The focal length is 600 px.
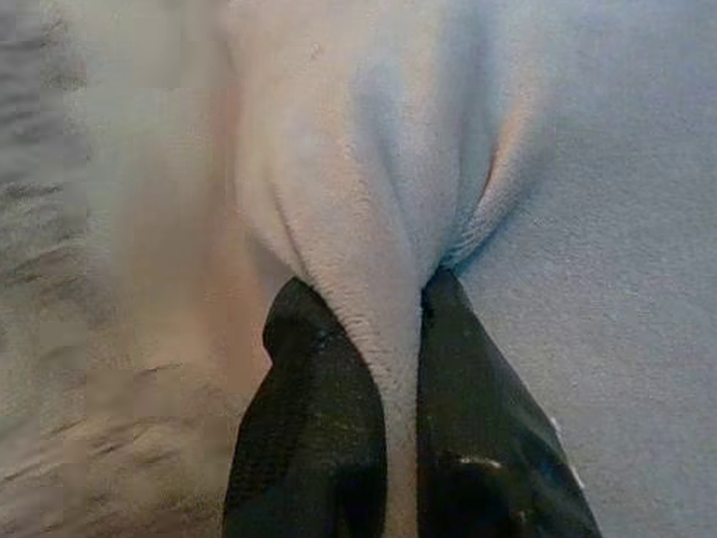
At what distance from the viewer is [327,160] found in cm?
8.6

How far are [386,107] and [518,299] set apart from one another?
1.46 inches

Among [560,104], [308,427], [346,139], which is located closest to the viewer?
[308,427]

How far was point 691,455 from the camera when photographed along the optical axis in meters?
0.09

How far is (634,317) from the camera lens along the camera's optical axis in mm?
96

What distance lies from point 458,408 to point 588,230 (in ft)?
0.17

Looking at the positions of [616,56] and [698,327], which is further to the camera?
[616,56]

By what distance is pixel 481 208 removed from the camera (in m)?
0.10

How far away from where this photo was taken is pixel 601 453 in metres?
0.08

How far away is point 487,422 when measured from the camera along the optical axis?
64 mm

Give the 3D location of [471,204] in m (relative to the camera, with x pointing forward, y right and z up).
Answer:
(0.095, 0.018, 0.010)

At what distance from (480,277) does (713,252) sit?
0.04 metres

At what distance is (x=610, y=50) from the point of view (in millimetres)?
118

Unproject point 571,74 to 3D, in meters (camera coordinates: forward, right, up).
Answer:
(0.112, 0.040, 0.036)

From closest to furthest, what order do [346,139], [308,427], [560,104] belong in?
[308,427] < [346,139] < [560,104]

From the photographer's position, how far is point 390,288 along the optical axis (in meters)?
0.07

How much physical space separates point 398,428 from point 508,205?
4.4cm

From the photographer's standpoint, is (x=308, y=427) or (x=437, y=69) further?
(x=437, y=69)

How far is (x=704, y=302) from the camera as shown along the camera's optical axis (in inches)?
3.85

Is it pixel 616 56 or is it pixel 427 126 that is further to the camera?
pixel 616 56

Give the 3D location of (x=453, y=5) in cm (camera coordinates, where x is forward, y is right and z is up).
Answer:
(11.5, 1.8, 5.1)

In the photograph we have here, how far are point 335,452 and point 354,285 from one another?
0.78 inches
